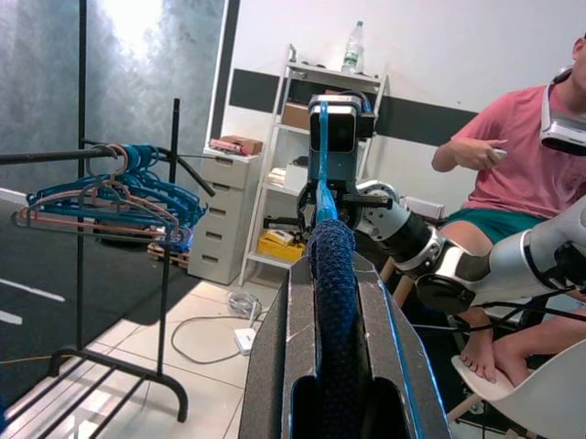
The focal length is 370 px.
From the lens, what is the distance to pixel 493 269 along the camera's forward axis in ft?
1.32

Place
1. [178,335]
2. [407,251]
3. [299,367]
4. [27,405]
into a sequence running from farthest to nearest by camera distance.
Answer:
[178,335] > [27,405] > [407,251] > [299,367]

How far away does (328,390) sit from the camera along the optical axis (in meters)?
0.07

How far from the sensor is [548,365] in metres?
0.67

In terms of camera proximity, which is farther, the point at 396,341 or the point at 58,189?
the point at 58,189

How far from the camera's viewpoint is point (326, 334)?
7.3 cm

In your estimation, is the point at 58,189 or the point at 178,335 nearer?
the point at 58,189

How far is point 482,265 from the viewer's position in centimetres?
41.4

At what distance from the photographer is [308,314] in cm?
7.6

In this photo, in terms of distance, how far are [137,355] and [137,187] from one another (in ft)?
2.65

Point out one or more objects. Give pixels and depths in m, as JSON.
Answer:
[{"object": "person", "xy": [522, 174], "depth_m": 1.018}, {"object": "navy shirt", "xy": [335, 301], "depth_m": 0.077}]

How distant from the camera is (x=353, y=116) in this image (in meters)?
0.31

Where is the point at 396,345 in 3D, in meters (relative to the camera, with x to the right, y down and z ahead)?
(0.019, 0.025, 0.069)

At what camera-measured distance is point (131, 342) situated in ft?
4.45

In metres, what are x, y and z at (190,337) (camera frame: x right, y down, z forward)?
(-0.416, 0.485, 1.454)

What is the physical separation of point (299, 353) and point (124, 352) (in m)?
1.44

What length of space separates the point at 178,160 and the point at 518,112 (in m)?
0.90

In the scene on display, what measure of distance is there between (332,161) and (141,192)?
55.7 centimetres
